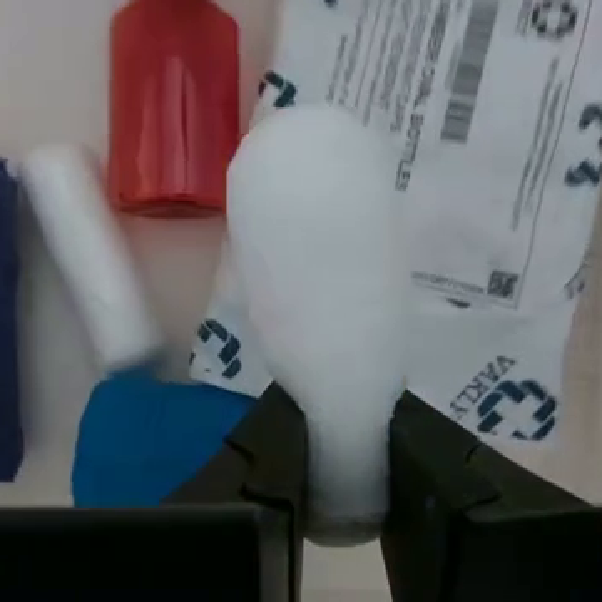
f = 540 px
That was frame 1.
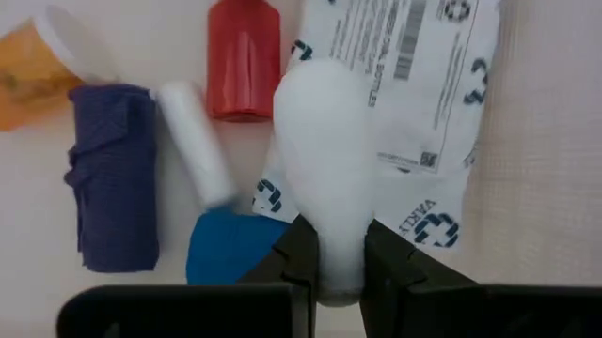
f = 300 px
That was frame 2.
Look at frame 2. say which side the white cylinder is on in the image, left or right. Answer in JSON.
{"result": "left"}

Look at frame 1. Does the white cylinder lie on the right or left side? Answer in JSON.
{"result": "left"}

